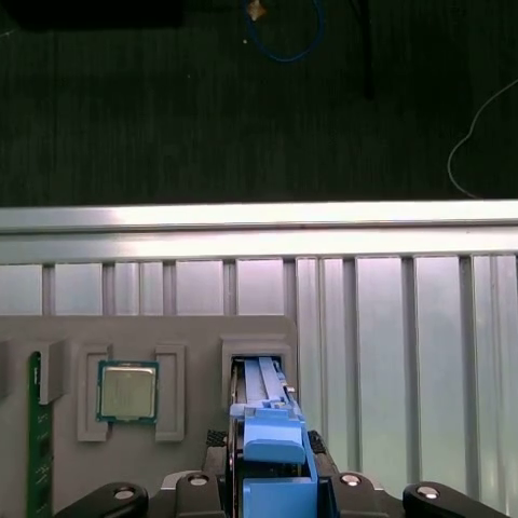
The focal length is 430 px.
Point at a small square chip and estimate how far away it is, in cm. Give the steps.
Pixel: (127, 383)
Edges: (126, 420), (128, 361)
Size in the image = √((128 - 126)² + (420 - 361)²) = 59 px
Physical size ≈ 3.6 cm
Depth = focal length · physical size / size in the image = 430 · 3.6 / 59 = 26.2 cm
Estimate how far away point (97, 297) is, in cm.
27.8
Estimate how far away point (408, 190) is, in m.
1.118
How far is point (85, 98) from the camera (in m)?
1.097
